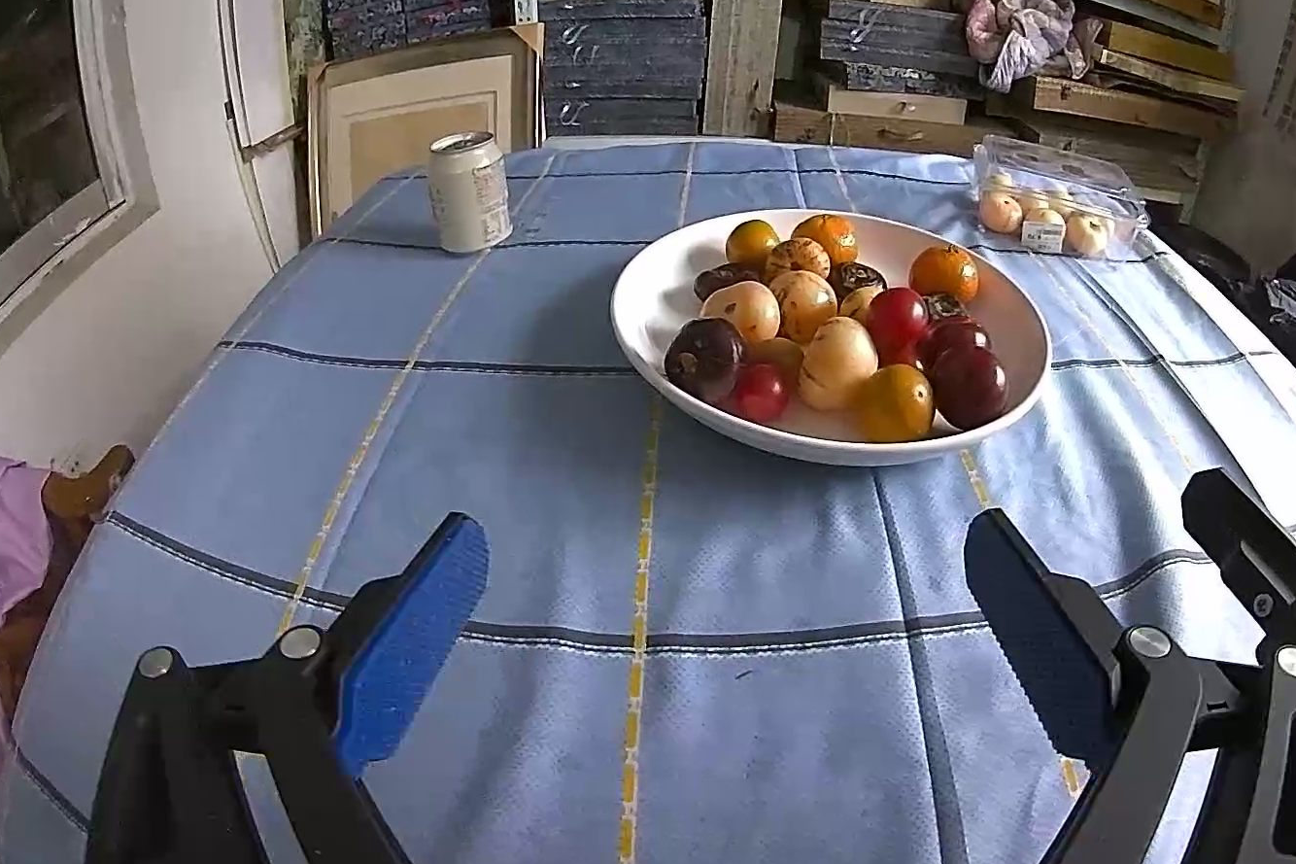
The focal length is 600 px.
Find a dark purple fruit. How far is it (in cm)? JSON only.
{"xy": [705, 355], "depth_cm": 26.6}
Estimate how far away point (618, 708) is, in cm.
18.2
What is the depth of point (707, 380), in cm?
26.7
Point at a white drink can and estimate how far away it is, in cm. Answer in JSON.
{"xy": [468, 188], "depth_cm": 41.8}
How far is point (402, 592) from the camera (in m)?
0.078
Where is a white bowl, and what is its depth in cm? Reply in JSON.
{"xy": [652, 297], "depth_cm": 36.4}
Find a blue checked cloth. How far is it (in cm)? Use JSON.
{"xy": [851, 772], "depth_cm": 16.3}
